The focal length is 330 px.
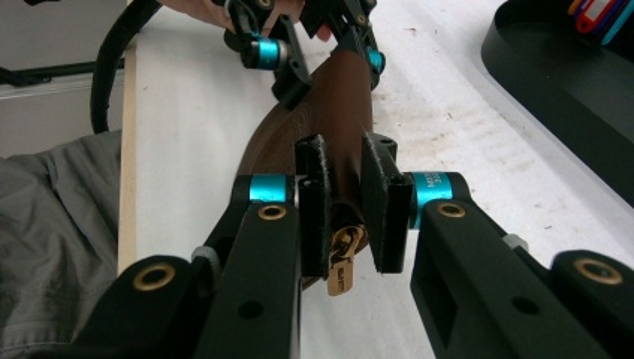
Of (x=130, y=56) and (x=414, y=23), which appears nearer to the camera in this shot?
(x=130, y=56)

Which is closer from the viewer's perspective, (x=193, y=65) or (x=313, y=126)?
(x=313, y=126)

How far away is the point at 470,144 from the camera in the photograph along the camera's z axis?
225mm

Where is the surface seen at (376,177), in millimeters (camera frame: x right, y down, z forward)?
(16, 0, 87)

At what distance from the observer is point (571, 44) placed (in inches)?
11.99

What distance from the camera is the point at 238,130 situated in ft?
0.762

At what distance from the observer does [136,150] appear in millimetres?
221

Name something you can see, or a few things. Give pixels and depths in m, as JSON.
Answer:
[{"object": "pouch", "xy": [329, 105], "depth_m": 0.128}]

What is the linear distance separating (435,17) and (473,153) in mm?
193

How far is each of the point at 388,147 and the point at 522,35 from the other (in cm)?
30.8

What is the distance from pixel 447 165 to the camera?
21.4 cm

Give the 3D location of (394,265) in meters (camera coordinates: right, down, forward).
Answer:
(0.021, 0.023, 0.086)

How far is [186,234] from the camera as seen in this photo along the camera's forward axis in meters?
0.182

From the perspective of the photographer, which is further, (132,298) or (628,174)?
(628,174)

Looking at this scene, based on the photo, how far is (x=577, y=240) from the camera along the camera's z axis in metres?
0.181

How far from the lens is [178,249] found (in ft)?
0.581

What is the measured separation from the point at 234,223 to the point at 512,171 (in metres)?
0.199

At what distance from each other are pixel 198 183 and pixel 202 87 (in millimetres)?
98
